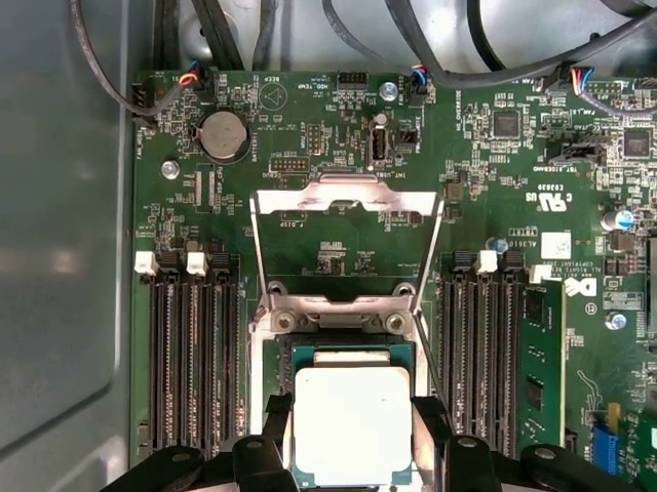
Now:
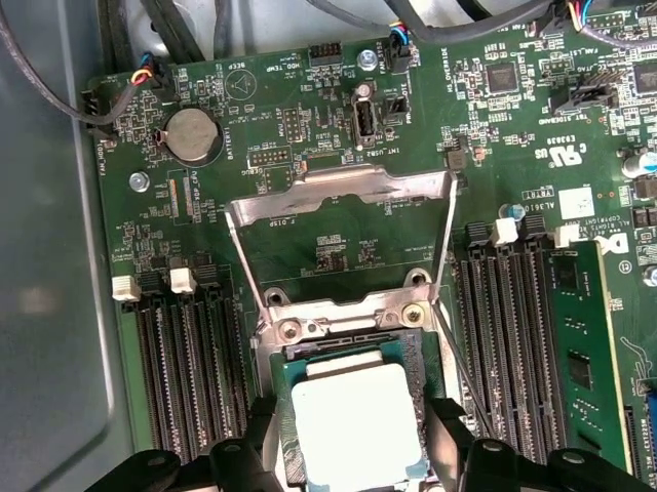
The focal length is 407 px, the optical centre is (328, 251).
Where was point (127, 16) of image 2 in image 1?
[180, 19]
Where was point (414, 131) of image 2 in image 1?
[421, 161]
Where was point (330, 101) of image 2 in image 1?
[349, 123]
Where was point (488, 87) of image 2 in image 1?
[492, 131]
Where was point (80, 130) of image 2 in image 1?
[125, 116]
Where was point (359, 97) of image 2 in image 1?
[376, 125]
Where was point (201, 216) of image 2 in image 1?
[221, 208]
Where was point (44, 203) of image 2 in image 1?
[88, 178]
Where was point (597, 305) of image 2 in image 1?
[556, 338]
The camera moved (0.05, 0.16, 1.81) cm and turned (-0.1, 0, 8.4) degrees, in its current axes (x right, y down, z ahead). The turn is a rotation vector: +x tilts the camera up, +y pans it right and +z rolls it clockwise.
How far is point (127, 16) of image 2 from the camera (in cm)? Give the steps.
Same point in image 1: (180, 19)
Lens distortion: small
With the camera's turn undone = (180, 19) rotated by (0.1, 0, -8.4) degrees = (147, 42)
Shift in y = 42 - 16 = 26 px
Pixels from centre = 42 - 251 = -209 px
Depth = (focal length * move down - pixels from centre * move ahead) / shift = (407 * 0.16 - (-209) * 1.81) / 26 = (65.12 - (-378.29)) / 26 = 443.41 / 26 = 17.1 cm
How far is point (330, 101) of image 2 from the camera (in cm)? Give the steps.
Same point in image 1: (349, 123)
Lens distortion: small
With the camera's turn undone = (349, 123) rotated by (0.1, 0, -8.4) degrees = (330, 121)
Shift in y = 121 - 101 = 20 px
Pixels from centre = 121 - 251 = -130 px
Depth = (focal length * move down - pixels from centre * move ahead) / shift = (407 * 0.16 - (-130) * 1.81) / 20 = (65.12 - (-235.3)) / 20 = 300.42 / 20 = 15.0 cm
